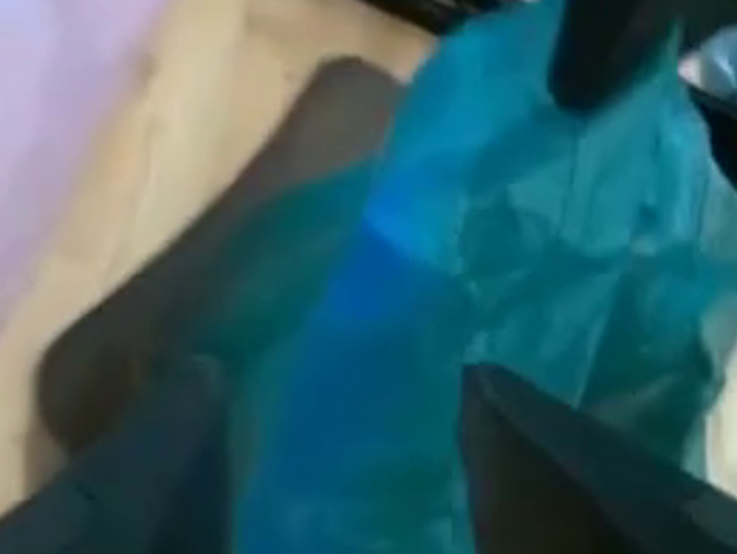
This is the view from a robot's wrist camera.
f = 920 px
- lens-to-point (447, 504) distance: 15.7 centimetres
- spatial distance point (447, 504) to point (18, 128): 40.2 centimetres
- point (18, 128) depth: 48.2 centimetres
